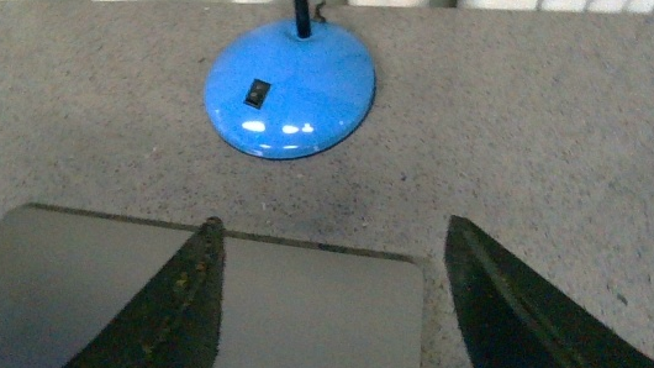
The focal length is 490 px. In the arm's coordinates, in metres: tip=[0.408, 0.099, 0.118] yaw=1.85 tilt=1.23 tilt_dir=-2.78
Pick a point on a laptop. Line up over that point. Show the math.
Laptop: pixel (310, 315)
Spot straight below the gripper: below the picture
Gap right in the picture ~ -0.034 m
Gap up in the picture ~ 0.050 m
Picture right, in the arm's axes = (cos(yaw), sin(yaw)) = (cos(1.85), sin(1.85)) = (-0.276, 0.961)
Picture up, in the arm's axes = (-sin(yaw), cos(yaw)) = (-0.961, -0.276)
Move = gap right * picture right + gap up * picture up = -0.034 * (-0.276, 0.961) + 0.050 * (-0.961, -0.276) = (-0.039, -0.046) m
Target = tip + move = (0.408, 0.099) + (-0.039, -0.046) = (0.369, 0.053) m
Distance to move = sqrt((-0.039)**2 + (-0.046)**2) = 0.060 m
Lined up already (within 0.02 m)? 0.060 >= 0.02, so no
